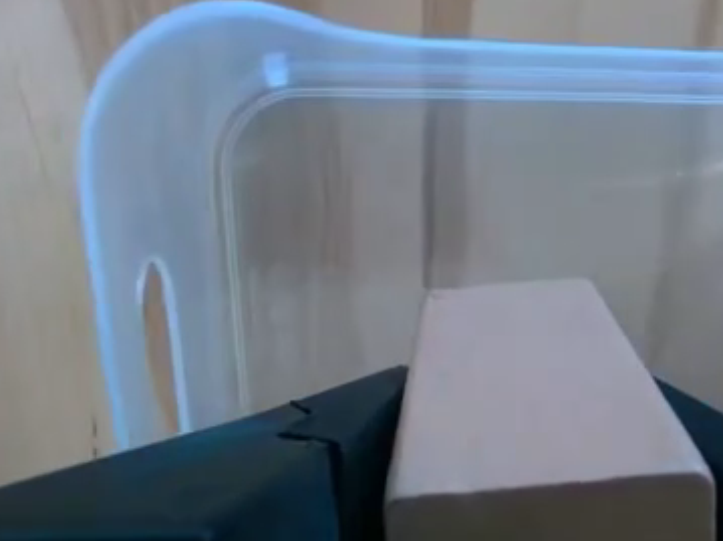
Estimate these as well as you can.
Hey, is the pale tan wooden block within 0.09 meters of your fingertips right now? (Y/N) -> Y
